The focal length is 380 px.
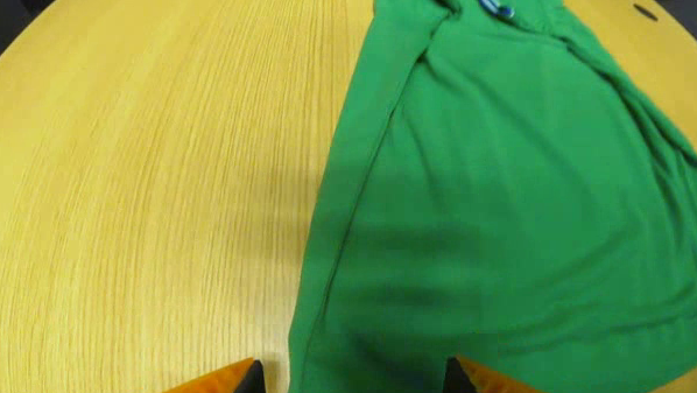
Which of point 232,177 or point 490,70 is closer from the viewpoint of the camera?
point 232,177

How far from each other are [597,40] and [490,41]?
0.509 ft

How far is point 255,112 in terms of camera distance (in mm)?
245

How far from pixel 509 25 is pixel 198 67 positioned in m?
0.295

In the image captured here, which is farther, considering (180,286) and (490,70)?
(490,70)

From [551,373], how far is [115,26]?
516 mm

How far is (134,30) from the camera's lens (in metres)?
0.309

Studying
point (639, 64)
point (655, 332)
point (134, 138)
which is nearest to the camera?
point (655, 332)

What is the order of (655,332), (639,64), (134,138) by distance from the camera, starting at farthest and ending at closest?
(639,64), (134,138), (655,332)

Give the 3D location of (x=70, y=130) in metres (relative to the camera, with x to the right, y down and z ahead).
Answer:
(-0.228, -0.066, 0.238)

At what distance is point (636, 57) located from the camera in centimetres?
32.4

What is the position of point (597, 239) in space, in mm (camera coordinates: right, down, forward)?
(150, 27, 187)

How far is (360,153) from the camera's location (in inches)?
8.68

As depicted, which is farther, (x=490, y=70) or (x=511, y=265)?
(x=490, y=70)

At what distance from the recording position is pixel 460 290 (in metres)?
0.175

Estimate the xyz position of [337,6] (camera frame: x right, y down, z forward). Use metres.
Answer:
(-0.013, -0.214, 0.324)

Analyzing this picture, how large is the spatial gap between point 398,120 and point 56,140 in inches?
10.65

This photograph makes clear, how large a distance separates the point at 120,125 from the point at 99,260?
120mm

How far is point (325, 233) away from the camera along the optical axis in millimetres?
194

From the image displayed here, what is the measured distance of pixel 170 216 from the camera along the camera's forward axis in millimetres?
203

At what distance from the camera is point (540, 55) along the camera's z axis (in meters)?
0.287

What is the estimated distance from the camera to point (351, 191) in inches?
8.13

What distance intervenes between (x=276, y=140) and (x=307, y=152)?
0.023 metres
